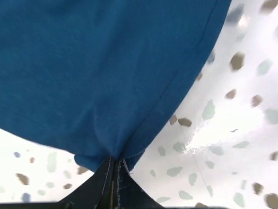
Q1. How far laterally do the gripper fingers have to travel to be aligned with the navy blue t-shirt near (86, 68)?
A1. 3 cm left, more or less.

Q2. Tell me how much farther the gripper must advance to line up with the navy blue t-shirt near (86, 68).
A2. Approximately 11 cm.

